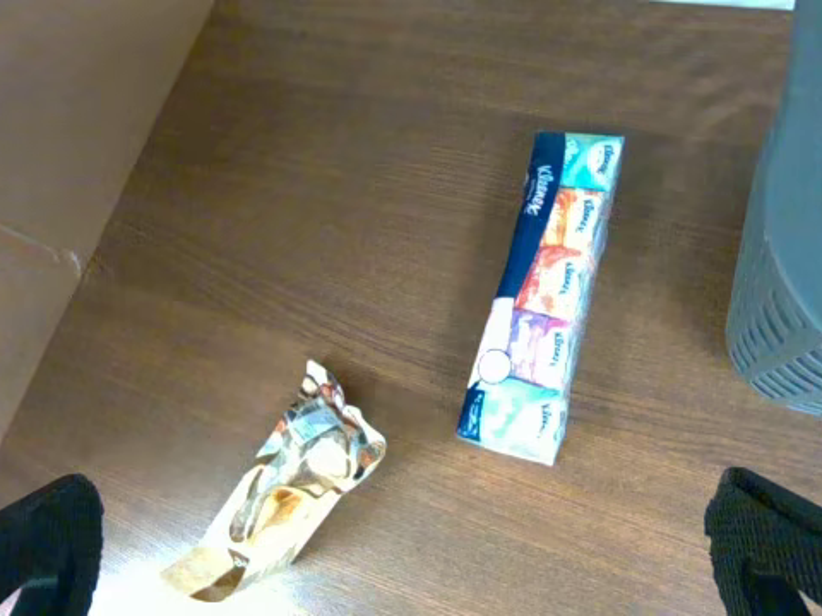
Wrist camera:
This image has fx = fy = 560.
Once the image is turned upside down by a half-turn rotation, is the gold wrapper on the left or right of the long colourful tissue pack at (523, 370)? right
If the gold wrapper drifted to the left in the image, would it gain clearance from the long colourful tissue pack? yes
